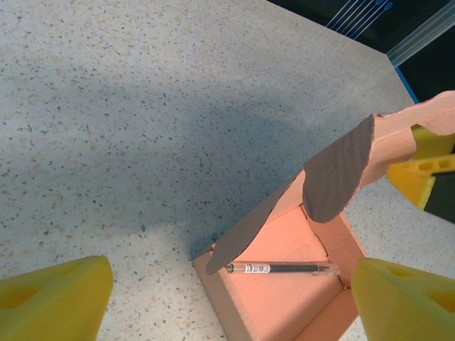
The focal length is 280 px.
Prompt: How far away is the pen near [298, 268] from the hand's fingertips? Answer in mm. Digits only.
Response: 197

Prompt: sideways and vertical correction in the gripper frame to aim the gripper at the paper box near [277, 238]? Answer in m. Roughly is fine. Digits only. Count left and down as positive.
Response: (-0.05, 0.11)

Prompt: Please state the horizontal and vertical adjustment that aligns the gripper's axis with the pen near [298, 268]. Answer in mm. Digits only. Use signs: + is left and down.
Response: (-65, 134)

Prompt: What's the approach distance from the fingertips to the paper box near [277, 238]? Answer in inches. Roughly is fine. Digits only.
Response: 6

